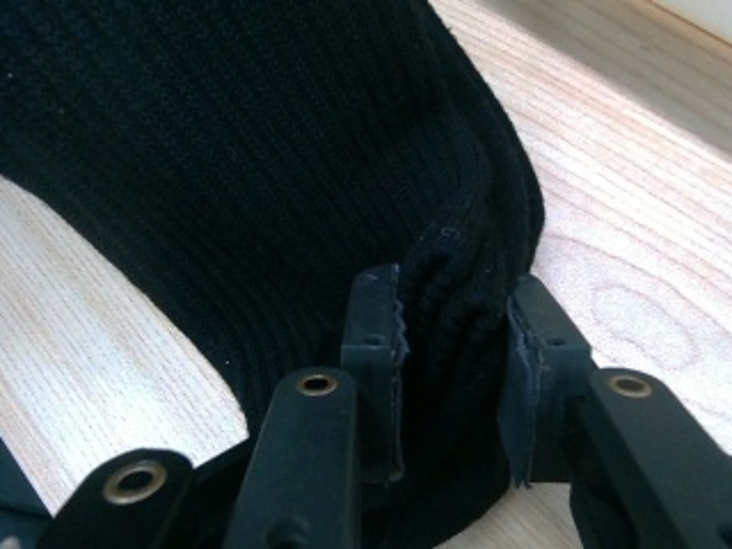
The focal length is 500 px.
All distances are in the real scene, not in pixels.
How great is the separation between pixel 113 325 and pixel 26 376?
0.028 metres

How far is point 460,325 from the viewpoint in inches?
3.11

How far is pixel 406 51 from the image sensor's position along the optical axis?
0.082m

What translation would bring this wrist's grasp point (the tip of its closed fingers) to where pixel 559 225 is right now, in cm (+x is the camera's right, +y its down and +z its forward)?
(3.0, -1.8, 0.6)

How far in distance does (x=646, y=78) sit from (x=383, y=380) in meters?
0.109

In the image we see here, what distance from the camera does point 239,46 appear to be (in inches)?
2.87

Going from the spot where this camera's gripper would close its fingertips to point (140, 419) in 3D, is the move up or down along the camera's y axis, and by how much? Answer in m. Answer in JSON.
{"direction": "down", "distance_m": 0.031}

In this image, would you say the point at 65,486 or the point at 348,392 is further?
the point at 65,486

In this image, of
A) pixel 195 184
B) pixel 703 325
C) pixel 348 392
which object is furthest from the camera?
pixel 703 325

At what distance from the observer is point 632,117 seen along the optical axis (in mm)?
119

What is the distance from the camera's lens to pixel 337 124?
8.3 centimetres

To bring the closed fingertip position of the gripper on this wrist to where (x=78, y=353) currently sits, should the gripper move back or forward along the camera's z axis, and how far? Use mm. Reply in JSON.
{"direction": "forward", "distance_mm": 29}

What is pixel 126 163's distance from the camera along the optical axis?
0.262 ft

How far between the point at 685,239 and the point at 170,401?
13.1cm

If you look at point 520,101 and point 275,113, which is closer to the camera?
point 275,113

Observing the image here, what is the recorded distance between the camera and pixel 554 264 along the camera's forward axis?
115mm

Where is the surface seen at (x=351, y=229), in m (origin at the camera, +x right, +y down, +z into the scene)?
(-0.002, -0.008, 0.090)

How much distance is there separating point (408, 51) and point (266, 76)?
0.96 inches

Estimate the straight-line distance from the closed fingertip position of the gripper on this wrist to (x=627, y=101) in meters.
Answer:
0.071

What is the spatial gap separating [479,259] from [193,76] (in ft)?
0.172

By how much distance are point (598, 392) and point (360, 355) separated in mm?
30

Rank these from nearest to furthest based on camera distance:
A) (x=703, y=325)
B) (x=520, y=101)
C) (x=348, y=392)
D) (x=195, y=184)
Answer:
(x=348, y=392), (x=195, y=184), (x=703, y=325), (x=520, y=101)

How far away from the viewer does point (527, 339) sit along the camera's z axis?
6.9 centimetres

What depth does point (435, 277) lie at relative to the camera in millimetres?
81

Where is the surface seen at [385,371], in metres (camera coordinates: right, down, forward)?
(0.003, 0.013, 0.065)

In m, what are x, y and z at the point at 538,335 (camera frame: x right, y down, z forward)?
(0.024, 0.008, 0.066)

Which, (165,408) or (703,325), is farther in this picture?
(165,408)
